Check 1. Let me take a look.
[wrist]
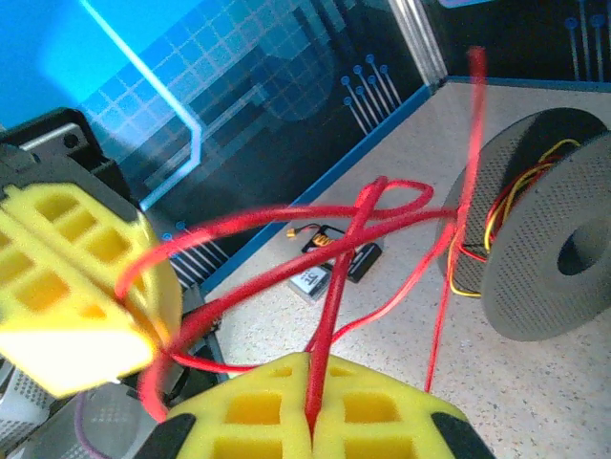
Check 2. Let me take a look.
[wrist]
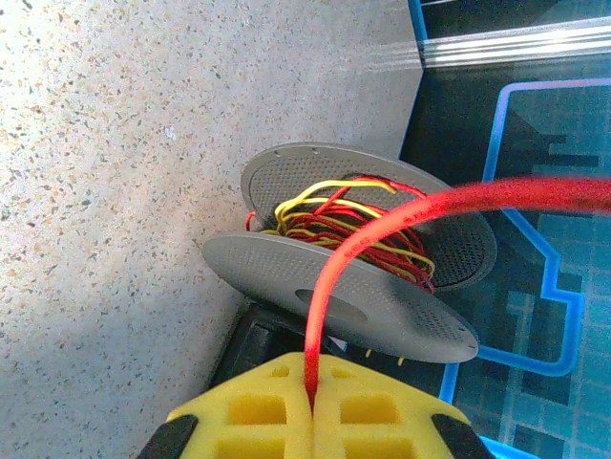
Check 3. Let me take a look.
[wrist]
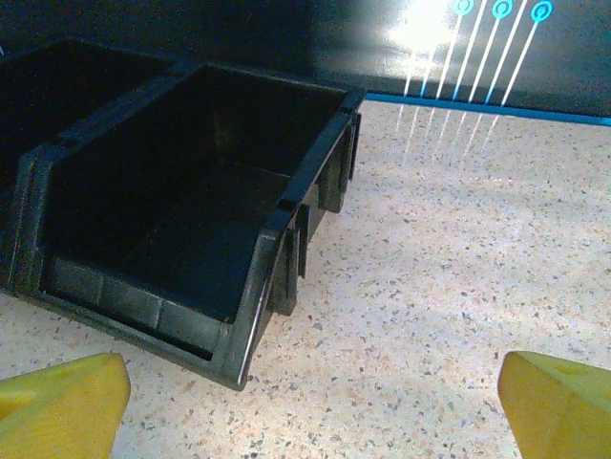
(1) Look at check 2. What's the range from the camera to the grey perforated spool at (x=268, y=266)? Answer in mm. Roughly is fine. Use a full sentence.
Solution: Seen from the camera, the grey perforated spool at (x=268, y=266) lies at a depth of 235 mm.
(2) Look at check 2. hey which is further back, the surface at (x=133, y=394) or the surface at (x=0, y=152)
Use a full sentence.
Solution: From the camera's viewpoint, the farther of the surface at (x=133, y=394) and the surface at (x=0, y=152) is the surface at (x=133, y=394).
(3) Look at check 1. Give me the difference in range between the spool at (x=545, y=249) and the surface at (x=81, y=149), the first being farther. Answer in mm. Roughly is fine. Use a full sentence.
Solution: From the camera, the spool at (x=545, y=249) is more distant than the surface at (x=81, y=149) by 123 mm.
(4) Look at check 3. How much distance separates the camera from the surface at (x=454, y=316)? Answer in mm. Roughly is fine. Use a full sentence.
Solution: The camera sees the surface at (x=454, y=316) at a depth of 211 mm.
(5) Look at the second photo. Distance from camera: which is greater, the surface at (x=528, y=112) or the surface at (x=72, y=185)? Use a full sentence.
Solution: In terms of distance to the camera, between the surface at (x=528, y=112) and the surface at (x=72, y=185) the larger belongs to the surface at (x=528, y=112).
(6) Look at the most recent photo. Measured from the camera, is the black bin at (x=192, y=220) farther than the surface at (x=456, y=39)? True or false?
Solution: False
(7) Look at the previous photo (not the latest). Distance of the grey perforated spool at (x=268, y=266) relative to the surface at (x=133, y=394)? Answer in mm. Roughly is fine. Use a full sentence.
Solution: In the real scene, the surface at (x=133, y=394) and the grey perforated spool at (x=268, y=266) are separated by 131 mm, point to point.
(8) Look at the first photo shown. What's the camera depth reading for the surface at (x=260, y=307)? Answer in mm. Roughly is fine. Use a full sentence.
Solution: The surface at (x=260, y=307) lies at roughly 657 mm from the camera.
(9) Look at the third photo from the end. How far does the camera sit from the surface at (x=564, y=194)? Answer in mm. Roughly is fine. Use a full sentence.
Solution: The depth of the surface at (x=564, y=194) is 265 mm.
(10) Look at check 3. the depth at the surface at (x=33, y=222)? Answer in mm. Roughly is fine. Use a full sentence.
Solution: In camera coordinates, the surface at (x=33, y=222) has a depth of 164 mm.
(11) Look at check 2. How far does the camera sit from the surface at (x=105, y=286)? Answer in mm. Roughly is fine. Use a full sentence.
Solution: The camera's distance to the surface at (x=105, y=286) comes out to 227 mm.
